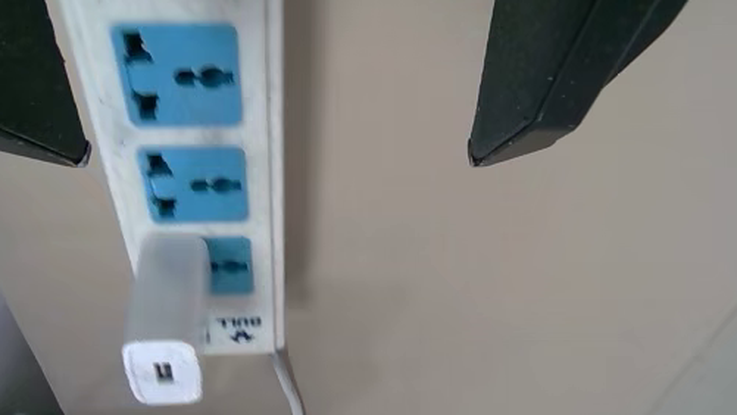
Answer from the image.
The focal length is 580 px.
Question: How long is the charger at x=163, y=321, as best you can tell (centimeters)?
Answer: 5.6 cm

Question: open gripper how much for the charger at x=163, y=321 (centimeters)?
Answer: 2.5 cm

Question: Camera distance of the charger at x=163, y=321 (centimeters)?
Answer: 18.1 cm

